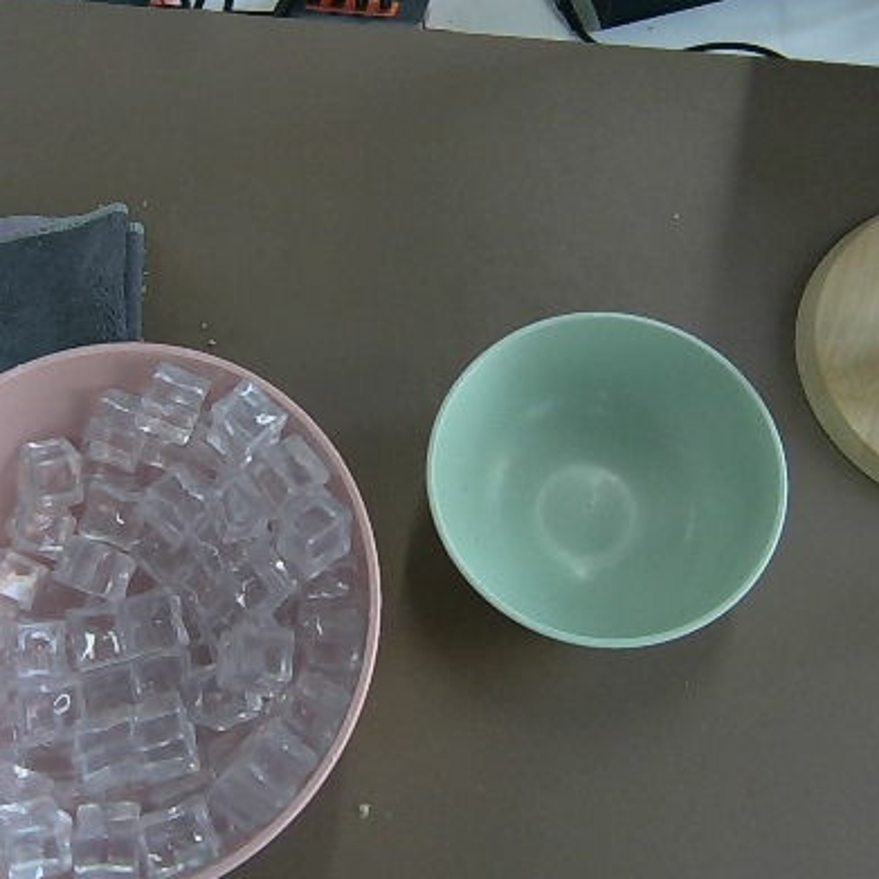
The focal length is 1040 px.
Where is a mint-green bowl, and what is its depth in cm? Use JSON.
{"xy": [608, 464], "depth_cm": 44.3}
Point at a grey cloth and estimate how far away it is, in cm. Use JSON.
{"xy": [23, 288], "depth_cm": 50.9}
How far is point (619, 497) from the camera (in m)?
0.439
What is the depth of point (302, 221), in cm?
51.5
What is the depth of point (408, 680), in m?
0.437
